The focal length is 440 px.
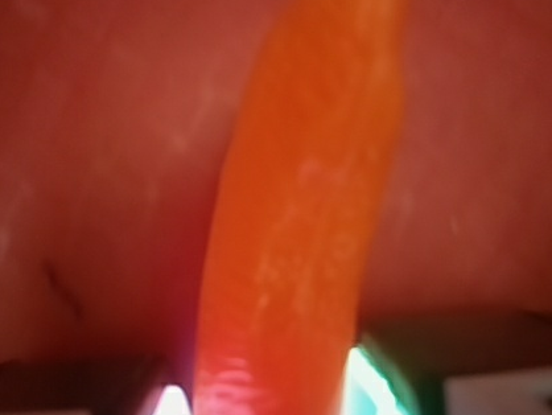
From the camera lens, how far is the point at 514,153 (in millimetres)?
65

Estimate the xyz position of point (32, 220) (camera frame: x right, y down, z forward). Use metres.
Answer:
(-0.035, 0.002, 0.061)

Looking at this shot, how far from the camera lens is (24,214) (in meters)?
0.061

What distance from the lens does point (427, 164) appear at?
64mm

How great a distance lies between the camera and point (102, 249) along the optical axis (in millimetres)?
62

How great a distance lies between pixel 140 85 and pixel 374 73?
32 mm

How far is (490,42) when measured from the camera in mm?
64

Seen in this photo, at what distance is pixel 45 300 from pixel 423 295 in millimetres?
56

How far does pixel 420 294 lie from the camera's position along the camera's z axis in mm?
65

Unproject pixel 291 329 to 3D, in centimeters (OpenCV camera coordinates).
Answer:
(0.2, 1.6, 5.7)

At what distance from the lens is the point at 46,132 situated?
0.200 feet

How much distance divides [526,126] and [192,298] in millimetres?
56

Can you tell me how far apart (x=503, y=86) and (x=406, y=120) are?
1.6 centimetres

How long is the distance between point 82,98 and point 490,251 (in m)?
0.064

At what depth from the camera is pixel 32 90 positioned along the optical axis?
0.199 ft

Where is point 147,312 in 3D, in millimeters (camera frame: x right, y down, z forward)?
(-19, 15, 63)

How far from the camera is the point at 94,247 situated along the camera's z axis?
0.062 metres
